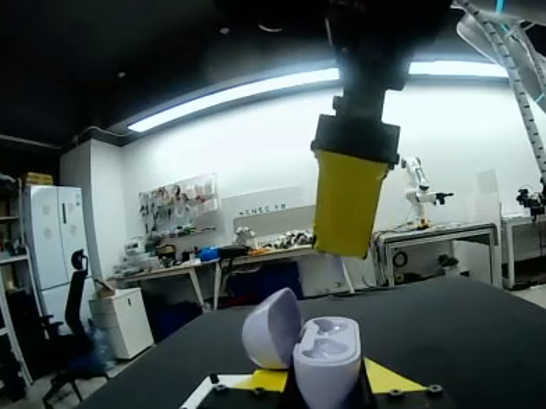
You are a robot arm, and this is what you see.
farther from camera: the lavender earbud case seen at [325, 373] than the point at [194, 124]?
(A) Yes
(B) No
B

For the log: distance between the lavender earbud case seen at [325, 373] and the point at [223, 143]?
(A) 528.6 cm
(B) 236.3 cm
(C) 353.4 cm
C

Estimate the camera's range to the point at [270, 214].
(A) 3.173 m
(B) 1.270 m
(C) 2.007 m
A

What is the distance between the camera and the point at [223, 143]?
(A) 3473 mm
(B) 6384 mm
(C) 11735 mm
A

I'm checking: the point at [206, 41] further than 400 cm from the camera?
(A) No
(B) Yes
A

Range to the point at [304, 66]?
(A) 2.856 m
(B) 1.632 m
A

